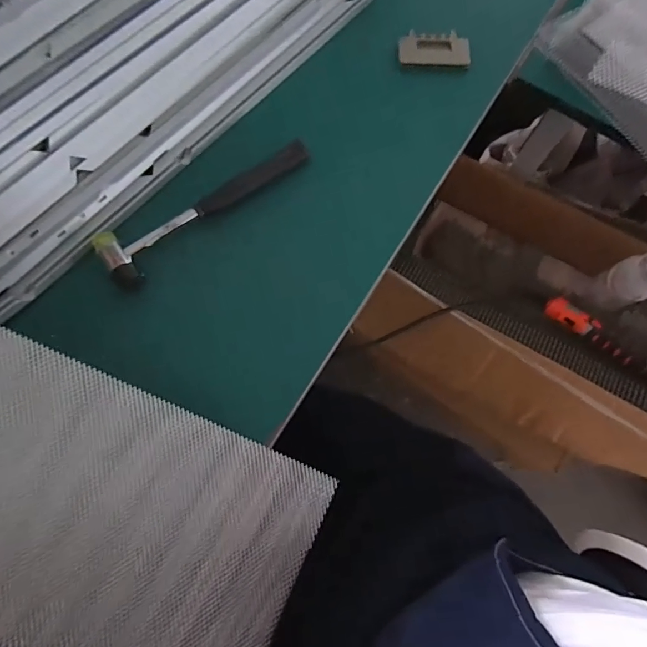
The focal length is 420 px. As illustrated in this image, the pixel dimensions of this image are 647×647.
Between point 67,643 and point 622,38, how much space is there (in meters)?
0.76

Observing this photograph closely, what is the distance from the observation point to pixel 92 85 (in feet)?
1.33

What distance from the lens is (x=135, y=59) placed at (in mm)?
423

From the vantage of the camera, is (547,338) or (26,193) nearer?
(26,193)

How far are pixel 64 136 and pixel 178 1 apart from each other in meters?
0.18

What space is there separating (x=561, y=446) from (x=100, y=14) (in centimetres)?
83.7

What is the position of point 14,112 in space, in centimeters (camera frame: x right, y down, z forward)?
(-27.1, -18.6, 37.6)

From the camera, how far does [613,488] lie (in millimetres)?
1233

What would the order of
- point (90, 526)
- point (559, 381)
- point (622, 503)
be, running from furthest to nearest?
1. point (622, 503)
2. point (559, 381)
3. point (90, 526)

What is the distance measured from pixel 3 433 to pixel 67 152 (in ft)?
0.84

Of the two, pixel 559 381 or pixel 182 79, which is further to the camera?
pixel 559 381

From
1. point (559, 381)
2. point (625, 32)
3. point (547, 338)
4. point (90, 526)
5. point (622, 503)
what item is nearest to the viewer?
point (90, 526)

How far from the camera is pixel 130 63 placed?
1.383 feet

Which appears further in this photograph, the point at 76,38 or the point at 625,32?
the point at 625,32

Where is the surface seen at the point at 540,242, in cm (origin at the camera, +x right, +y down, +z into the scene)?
(42.7, -15.9, 80.4)

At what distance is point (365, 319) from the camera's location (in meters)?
0.66

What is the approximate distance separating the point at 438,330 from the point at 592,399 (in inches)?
9.48

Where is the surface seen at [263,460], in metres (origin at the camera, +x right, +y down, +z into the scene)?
(-0.053, 0.122, 0.385)

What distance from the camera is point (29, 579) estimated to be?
0.33 meters

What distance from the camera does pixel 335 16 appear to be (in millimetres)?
524

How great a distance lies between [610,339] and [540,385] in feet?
0.48

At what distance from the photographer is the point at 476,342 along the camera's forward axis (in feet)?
2.08

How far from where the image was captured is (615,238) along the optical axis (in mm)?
723
